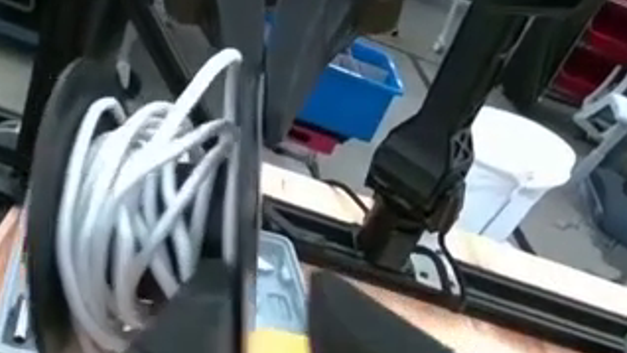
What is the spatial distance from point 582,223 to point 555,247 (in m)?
0.677

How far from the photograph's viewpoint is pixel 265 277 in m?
0.569

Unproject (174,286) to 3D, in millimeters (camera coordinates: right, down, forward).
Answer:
(-23, 18, 104)

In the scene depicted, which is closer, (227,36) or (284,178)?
(227,36)

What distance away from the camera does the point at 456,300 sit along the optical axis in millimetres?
670

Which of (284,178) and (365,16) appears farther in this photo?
(284,178)

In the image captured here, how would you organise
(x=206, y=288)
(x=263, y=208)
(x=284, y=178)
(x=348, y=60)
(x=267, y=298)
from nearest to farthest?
(x=206, y=288), (x=267, y=298), (x=263, y=208), (x=284, y=178), (x=348, y=60)

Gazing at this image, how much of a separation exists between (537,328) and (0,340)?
1.760 ft

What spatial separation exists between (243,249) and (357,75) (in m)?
1.900

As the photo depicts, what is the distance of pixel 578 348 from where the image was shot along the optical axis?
0.715 m

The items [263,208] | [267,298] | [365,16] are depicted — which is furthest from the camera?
[263,208]

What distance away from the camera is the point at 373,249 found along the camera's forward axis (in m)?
0.655

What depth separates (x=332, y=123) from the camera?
6.667ft

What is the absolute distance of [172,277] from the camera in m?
0.104

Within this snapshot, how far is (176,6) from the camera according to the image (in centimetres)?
18.8

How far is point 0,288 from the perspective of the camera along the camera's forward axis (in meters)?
0.442

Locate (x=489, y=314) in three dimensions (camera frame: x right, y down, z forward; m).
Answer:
(0.176, 0.142, 0.688)

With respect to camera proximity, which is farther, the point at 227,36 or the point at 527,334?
the point at 527,334

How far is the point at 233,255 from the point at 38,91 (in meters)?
0.499

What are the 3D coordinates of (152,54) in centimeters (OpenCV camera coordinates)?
(-14.0, -10.6, 53.8)

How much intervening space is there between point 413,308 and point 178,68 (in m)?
0.328

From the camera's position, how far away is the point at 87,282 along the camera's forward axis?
0.100 meters

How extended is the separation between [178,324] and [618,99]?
2167 millimetres
